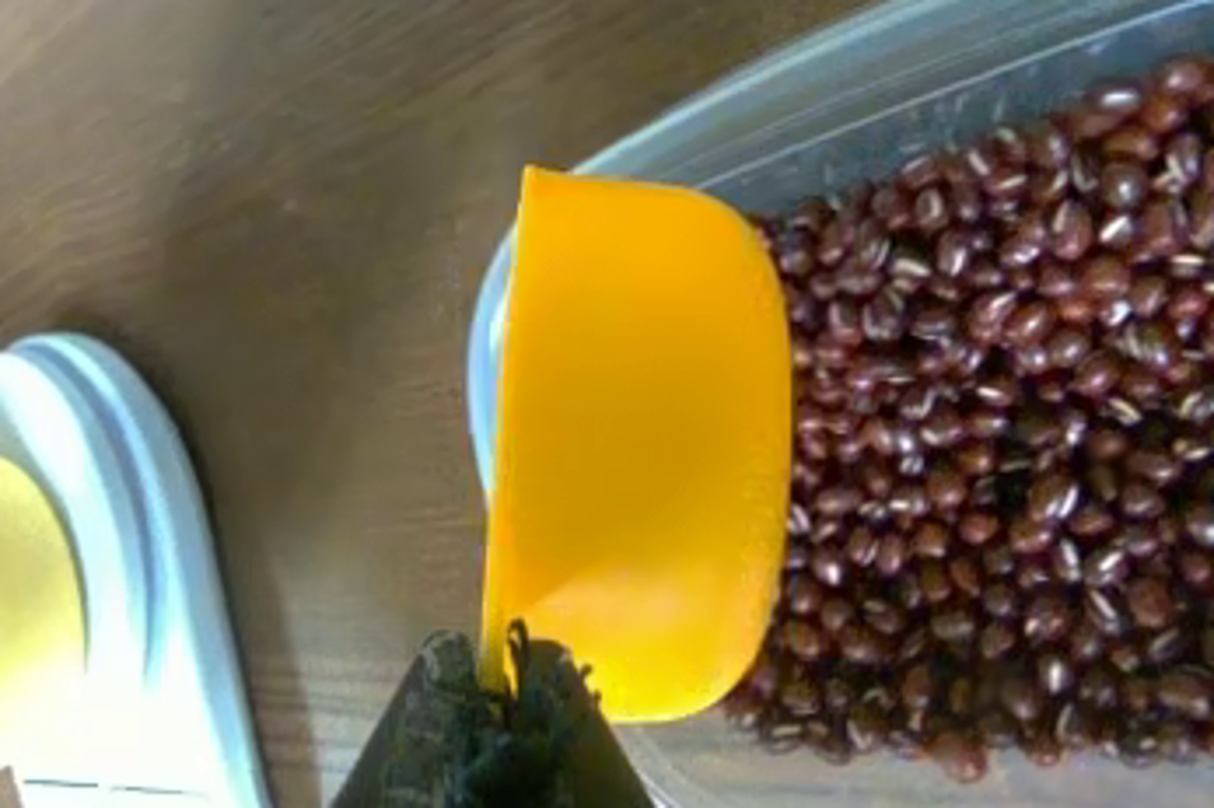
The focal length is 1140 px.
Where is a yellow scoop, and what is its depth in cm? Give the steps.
Pixel: (638, 508)
Edges: (620, 719), (663, 186)
Apparent size = sqrt((663 - 620)**2 + (719 - 186)**2) = 535 px
Physical size ~ 5.6 cm
Depth = focal length * physical size / apparent size = 1140 * 5.6 / 535 = 11.9 cm
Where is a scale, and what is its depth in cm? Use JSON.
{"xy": [141, 781], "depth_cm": 38.3}
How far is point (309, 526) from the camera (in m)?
0.348
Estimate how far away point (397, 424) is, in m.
0.320
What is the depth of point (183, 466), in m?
0.375
